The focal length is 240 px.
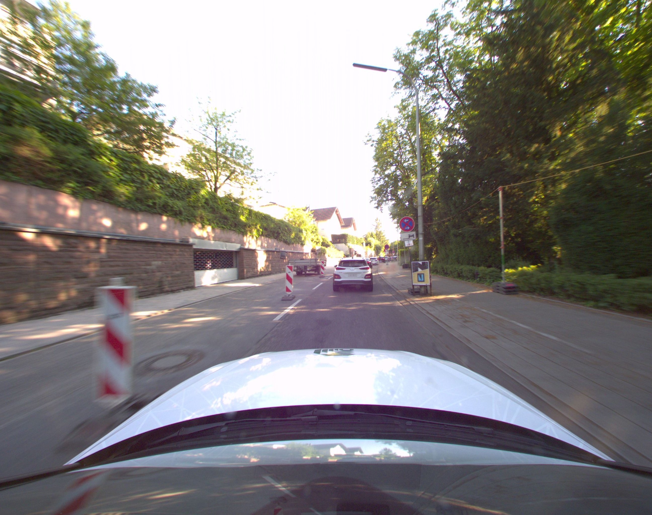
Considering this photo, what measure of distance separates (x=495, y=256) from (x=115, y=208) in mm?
16069

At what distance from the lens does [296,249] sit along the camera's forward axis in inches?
1296

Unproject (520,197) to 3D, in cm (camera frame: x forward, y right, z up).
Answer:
(979, 764, 234)

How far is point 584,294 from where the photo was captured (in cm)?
592

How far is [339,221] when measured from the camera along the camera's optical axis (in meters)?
72.3

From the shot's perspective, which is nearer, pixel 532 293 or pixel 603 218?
pixel 603 218

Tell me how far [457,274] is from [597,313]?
8.01 m

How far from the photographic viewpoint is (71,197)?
7800 millimetres

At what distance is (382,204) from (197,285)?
2258 cm

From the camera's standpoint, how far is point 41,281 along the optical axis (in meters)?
6.47

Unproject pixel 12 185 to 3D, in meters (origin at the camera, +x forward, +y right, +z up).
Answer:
(6.42, -8.38, 1.83)

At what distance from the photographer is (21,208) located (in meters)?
6.59

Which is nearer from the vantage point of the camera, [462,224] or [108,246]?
[108,246]

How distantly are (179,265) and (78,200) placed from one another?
439 centimetres

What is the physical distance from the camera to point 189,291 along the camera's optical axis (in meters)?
11.5

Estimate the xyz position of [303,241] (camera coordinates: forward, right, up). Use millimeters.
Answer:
(35241, -3937, 2131)

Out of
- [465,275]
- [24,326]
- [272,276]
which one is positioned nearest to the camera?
[24,326]

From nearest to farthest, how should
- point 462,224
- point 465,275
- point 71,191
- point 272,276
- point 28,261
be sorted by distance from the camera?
point 28,261 < point 71,191 < point 465,275 < point 462,224 < point 272,276

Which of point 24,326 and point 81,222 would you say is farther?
point 81,222

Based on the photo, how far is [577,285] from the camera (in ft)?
19.7

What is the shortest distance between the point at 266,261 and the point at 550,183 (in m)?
19.6

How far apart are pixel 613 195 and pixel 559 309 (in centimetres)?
306

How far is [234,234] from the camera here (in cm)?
1807
